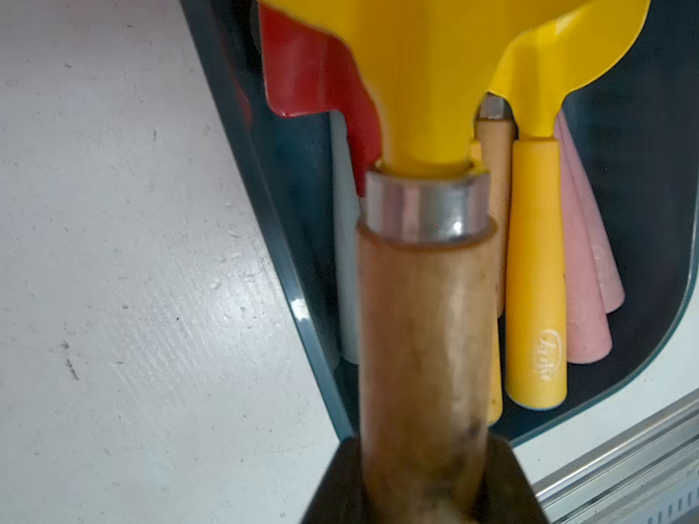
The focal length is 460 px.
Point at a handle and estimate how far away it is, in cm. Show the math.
Location: (535, 243)
Opposite edges: (535, 138), (535, 409)
Size in pixels = 409 - 138 = 271 px
True size ≈ 9.8 cm
Distance from the camera = focal length · true size / size in pixels = 460 · 9.8 / 271 = 16.6 cm
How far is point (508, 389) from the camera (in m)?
0.185
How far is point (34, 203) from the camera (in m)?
0.160
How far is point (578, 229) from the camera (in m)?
0.189
